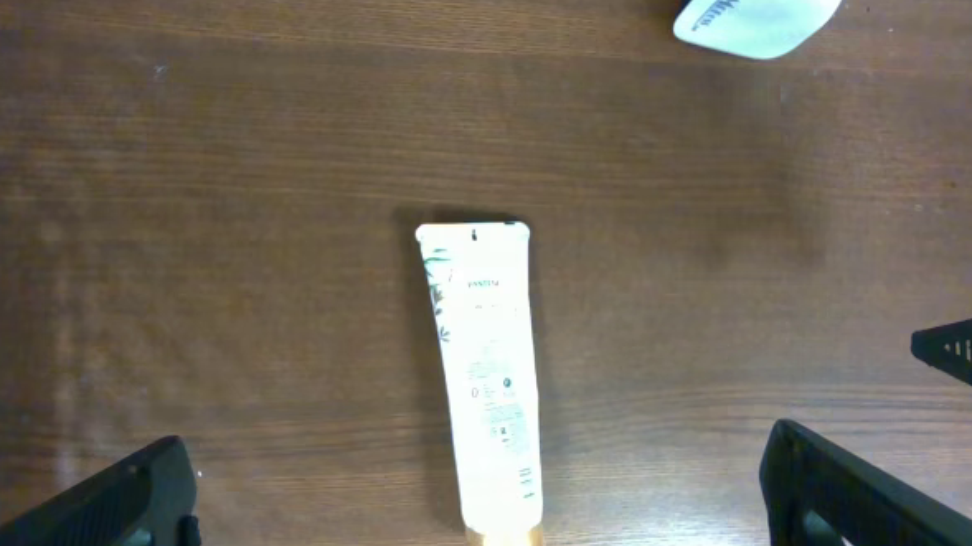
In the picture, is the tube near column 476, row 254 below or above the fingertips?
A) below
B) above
B) above

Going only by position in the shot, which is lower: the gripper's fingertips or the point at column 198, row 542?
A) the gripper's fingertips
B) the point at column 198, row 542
B) the point at column 198, row 542

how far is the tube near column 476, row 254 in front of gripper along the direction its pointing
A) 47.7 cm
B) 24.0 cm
B) 24.0 cm

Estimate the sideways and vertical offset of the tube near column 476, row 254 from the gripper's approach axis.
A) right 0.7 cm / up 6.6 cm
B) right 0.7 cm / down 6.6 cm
B) right 0.7 cm / down 6.6 cm

